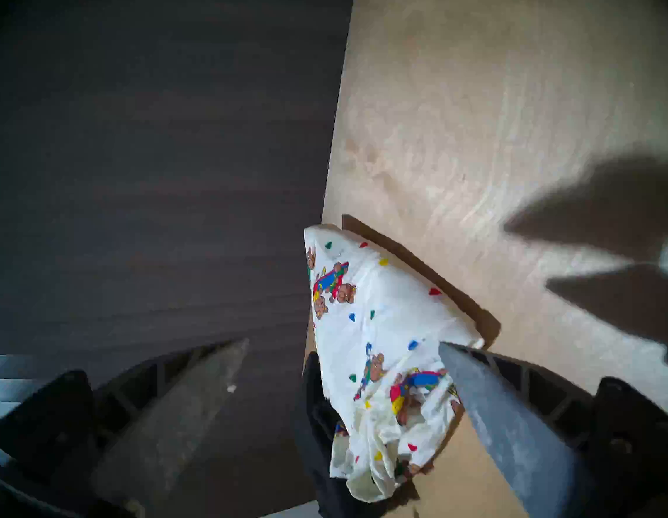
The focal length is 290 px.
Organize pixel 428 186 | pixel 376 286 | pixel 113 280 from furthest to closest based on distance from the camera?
pixel 113 280
pixel 376 286
pixel 428 186

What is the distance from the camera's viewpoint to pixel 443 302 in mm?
188

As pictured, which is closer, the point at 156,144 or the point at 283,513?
the point at 156,144

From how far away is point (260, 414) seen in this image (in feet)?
5.689

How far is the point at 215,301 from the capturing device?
110.8cm

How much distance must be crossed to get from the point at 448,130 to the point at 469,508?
11.70 inches

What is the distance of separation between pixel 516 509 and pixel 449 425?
7.6cm

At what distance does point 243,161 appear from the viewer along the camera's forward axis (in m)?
0.845

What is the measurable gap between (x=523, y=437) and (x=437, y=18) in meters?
0.244

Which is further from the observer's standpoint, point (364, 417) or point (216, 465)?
point (216, 465)

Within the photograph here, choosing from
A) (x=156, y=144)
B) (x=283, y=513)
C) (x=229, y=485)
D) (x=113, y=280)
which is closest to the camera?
(x=156, y=144)

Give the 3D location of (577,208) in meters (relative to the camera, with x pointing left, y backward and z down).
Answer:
(-0.114, -0.117, -0.024)

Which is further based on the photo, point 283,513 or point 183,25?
point 283,513

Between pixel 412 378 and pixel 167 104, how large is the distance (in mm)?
841

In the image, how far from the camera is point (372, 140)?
0.280m

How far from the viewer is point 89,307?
0.936 metres

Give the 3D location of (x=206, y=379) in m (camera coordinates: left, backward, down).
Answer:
(0.039, -0.084, 0.037)

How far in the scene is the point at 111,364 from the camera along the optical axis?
3.601 feet

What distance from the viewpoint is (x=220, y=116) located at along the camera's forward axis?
2.452ft

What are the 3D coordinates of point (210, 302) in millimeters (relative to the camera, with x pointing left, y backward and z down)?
(488, -1102, 170)

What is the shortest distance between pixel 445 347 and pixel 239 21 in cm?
83.7

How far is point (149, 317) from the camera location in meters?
1.045

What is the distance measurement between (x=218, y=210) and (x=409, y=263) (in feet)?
2.666
